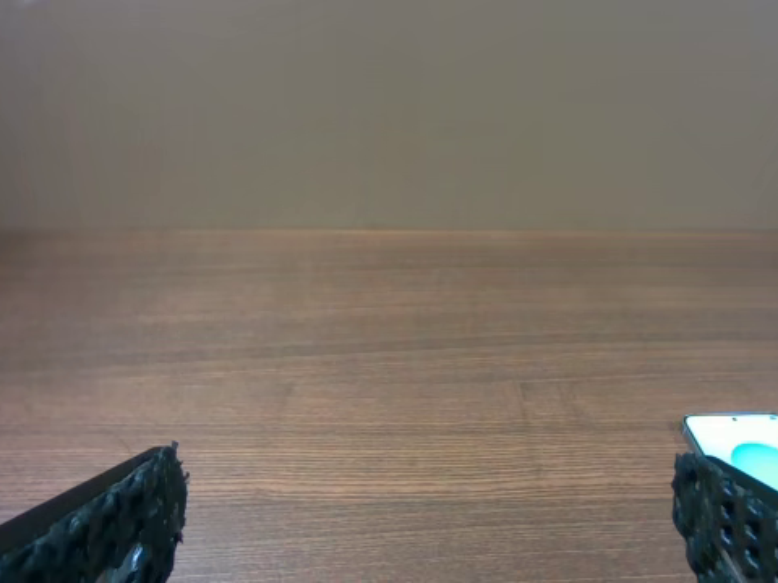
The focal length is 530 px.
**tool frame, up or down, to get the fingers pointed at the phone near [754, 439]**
down

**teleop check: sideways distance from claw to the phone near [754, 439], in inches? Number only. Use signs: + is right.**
7.8

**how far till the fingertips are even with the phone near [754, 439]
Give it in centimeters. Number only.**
18.5

